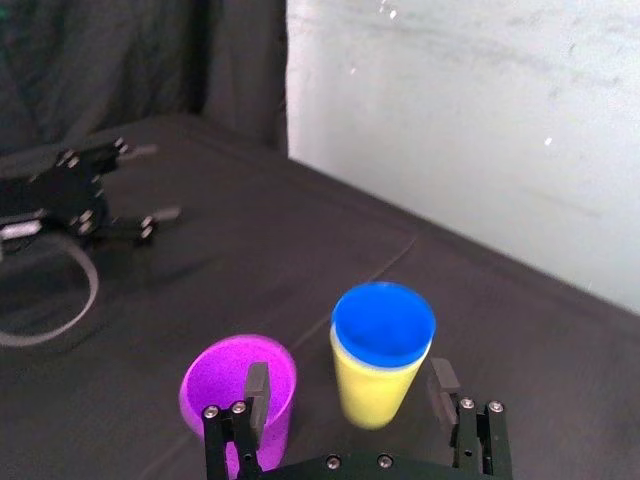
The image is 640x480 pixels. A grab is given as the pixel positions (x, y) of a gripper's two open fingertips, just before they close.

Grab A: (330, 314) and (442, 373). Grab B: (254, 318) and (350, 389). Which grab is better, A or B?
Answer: A

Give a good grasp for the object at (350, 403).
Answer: [[317, 334], [442, 359]]

